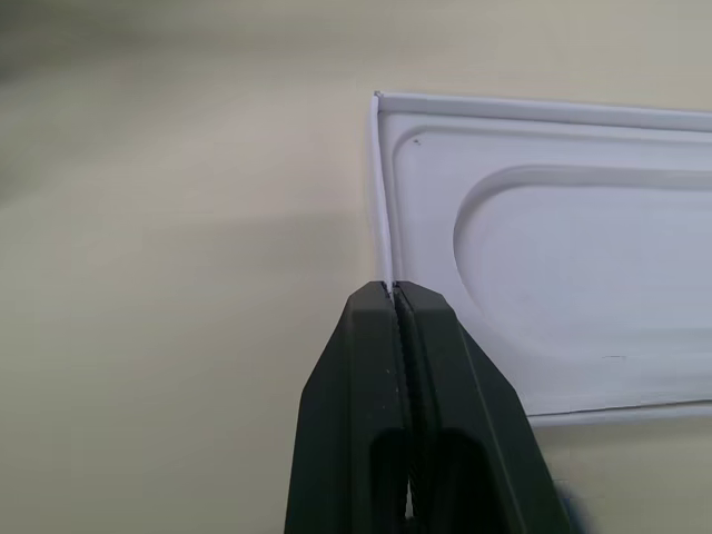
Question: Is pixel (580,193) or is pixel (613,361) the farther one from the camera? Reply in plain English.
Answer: I think pixel (580,193).

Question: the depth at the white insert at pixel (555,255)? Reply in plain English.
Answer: 11.6 centimetres from the camera.

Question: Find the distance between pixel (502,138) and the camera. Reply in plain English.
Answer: 12.2 centimetres from the camera.

